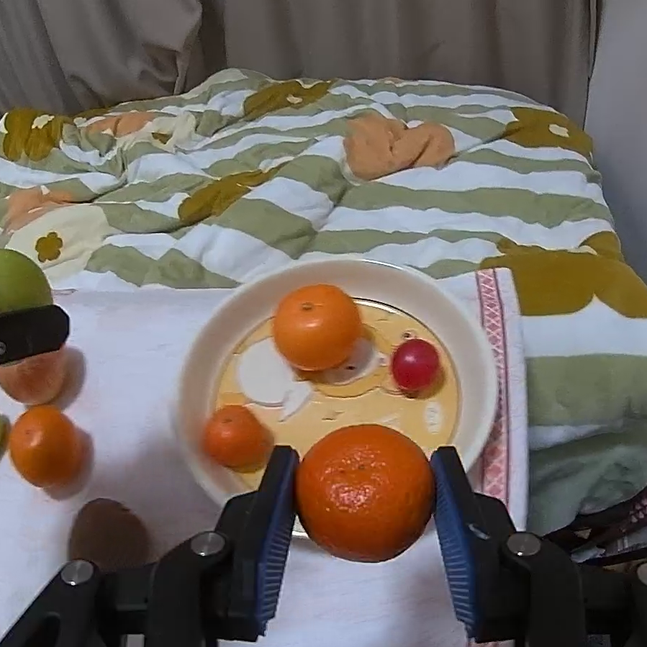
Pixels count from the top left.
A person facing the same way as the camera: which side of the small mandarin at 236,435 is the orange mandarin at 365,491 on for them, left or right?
right
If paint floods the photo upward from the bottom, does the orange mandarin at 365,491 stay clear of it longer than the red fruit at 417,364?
no
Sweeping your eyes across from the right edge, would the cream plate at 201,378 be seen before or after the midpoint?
after
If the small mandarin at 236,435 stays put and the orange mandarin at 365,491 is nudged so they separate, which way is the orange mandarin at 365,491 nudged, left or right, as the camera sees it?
right
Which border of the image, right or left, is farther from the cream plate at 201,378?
right
